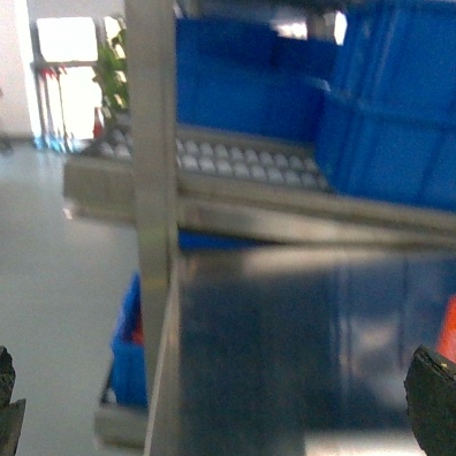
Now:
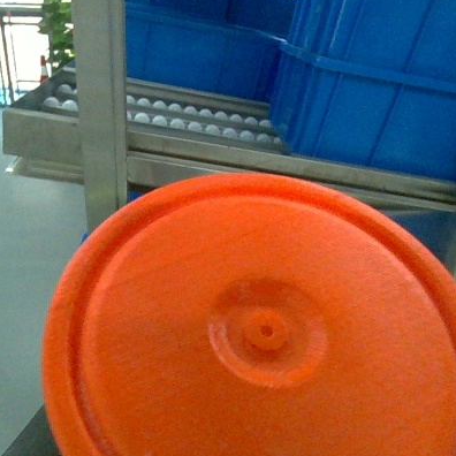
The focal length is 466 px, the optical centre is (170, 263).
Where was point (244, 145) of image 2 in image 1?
[290, 188]
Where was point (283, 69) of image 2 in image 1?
[328, 114]
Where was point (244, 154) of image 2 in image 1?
[290, 196]
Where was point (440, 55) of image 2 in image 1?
out of view
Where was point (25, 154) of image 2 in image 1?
[82, 200]
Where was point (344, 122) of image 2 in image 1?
[390, 164]
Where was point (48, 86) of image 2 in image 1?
[103, 135]
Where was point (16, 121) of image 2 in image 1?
[75, 168]
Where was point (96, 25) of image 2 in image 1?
[150, 83]
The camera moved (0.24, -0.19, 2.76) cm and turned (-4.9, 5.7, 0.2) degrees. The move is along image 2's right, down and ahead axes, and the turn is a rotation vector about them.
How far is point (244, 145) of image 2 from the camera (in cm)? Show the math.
Same point in image 1: (290, 188)
Lens distortion: small
Without the rotation = (290, 188) rotated by (4.9, -5.7, -0.2) degrees = (243, 148)
Parallax in y = 148 − 145 = 3 px, too small to triangulate
Depth ≈ 90.6 cm
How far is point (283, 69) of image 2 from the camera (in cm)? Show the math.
Same point in image 1: (328, 114)
Lens distortion: small
Without the rotation = (328, 114) rotated by (4.9, -5.7, -0.2) degrees = (281, 73)
Parallax in y = 73 − 69 = 4 px, too small to triangulate
Depth ≈ 95.3 cm
